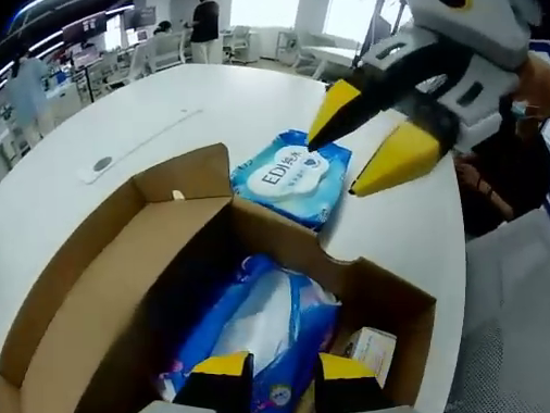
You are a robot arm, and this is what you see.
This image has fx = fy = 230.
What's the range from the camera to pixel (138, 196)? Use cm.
23.2 cm.
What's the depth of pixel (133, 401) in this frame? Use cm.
8.7 cm.
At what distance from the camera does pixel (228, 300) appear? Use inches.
5.5 in.
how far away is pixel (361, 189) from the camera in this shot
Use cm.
10.6 cm.
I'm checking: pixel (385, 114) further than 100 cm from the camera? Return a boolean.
False
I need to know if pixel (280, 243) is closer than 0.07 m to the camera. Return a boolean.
False
